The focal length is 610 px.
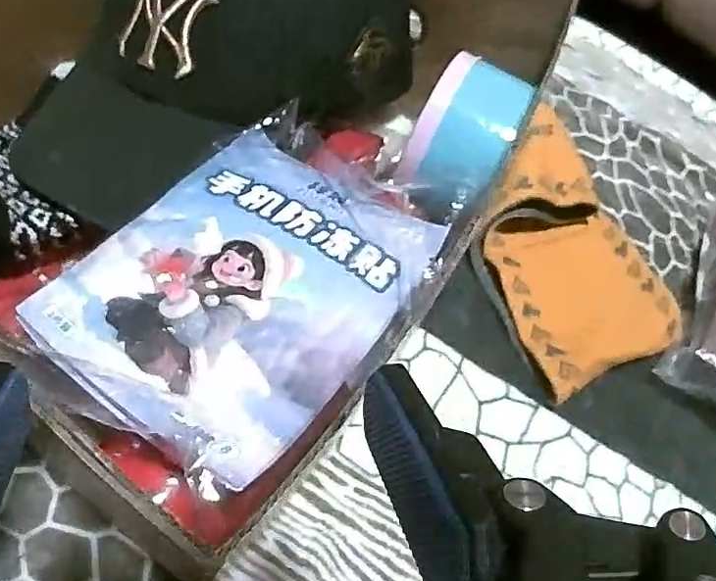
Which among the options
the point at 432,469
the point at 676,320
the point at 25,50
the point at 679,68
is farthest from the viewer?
the point at 679,68

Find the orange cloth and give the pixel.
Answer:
(571, 276)

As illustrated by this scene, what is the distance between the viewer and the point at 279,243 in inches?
9.52

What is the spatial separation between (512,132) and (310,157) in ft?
0.338

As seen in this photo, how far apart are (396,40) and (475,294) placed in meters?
0.157

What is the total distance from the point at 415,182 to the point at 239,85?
10.0cm

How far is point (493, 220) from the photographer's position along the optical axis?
374 mm

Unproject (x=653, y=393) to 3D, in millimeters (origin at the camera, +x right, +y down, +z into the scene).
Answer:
(195, 69, 357)

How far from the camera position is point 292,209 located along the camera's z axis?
25.6cm

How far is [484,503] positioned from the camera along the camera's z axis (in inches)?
3.47

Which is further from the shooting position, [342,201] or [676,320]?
[676,320]

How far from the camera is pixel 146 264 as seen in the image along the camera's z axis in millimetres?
227

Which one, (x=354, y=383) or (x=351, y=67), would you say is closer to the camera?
(x=354, y=383)

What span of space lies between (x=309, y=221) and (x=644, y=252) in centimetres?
29.3

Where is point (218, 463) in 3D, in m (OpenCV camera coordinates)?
(-0.042, 0.056, 0.186)

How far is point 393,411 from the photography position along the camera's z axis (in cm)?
11.3

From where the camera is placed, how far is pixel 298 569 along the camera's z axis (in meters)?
0.264

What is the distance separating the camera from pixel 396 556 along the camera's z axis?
27.7 cm
